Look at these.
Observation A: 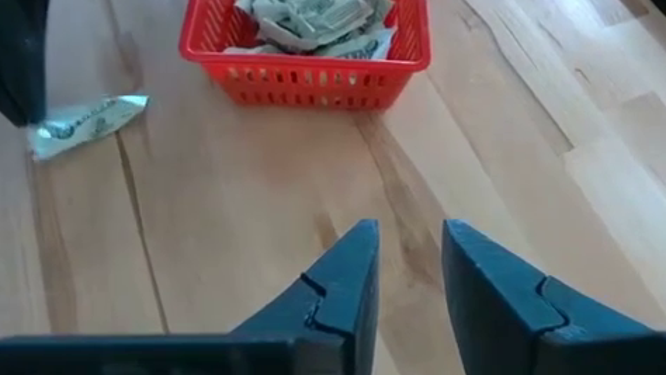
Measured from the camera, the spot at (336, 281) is 74 mm away.
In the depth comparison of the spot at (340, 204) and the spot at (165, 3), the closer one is the spot at (340, 204).
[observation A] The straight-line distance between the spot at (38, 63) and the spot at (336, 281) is 223 mm.
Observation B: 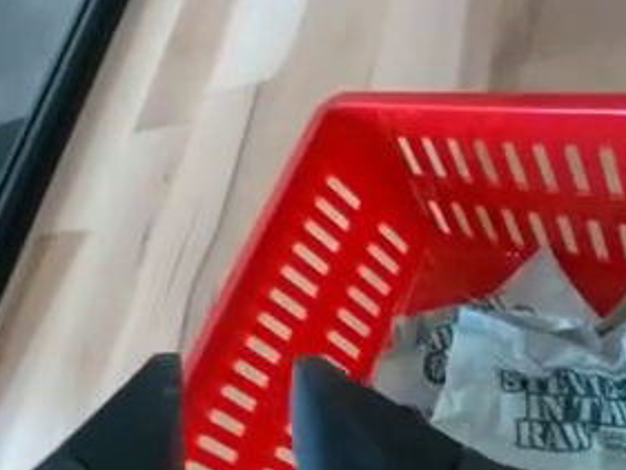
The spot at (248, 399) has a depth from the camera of 187 mm.
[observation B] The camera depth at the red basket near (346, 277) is 207 mm.
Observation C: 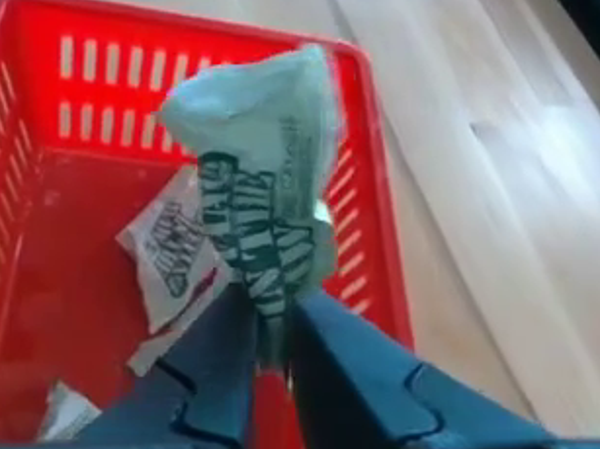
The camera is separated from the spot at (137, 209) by 210 mm.
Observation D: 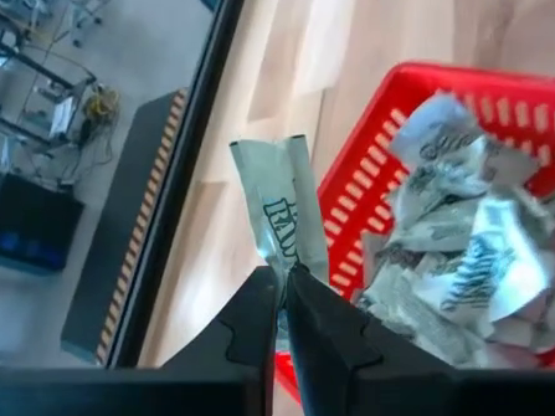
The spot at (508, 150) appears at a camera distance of 182 mm.
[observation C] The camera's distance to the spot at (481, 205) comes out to 260 mm.
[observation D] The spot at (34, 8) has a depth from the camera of 3417 mm.
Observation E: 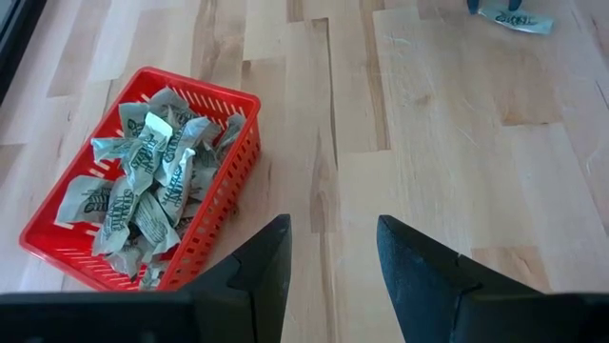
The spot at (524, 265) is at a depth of 200 mm.
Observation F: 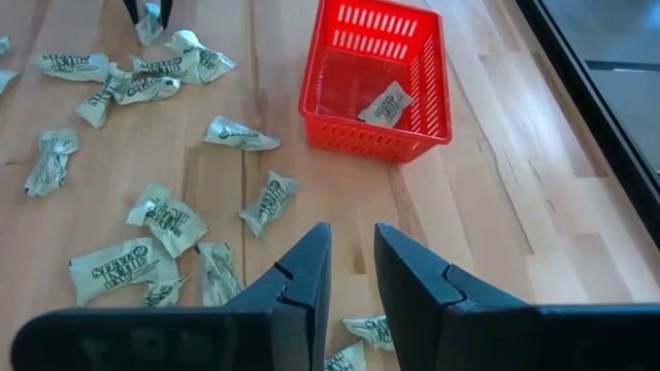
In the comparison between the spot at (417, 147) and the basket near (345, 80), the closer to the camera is the spot at (417, 147).
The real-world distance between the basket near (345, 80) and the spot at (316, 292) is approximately 290 mm.
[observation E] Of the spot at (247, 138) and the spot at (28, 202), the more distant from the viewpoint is the spot at (28, 202).
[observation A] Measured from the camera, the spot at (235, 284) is 219 mm away.
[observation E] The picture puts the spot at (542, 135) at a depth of 231 mm.
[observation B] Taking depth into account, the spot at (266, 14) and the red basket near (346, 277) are 179 mm apart.
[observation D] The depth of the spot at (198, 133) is 369 mm.
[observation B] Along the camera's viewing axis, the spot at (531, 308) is 191 mm out.
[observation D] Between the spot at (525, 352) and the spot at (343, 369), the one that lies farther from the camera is the spot at (525, 352).
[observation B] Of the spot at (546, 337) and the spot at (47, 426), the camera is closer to the spot at (546, 337).
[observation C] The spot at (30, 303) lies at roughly 182 mm from the camera.
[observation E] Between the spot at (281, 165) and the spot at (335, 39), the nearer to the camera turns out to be the spot at (281, 165).
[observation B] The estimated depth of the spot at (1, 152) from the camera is 2278 mm.
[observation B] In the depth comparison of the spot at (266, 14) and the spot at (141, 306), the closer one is the spot at (141, 306).
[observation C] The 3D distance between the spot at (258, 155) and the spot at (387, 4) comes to 248 mm.
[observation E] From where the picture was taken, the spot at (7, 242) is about 264 mm away.
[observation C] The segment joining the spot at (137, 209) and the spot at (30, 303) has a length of 47 mm.
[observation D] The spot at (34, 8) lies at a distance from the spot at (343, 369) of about 4396 mm.
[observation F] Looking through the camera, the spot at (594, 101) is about 351 mm away.
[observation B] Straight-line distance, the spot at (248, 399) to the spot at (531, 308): 74 mm.
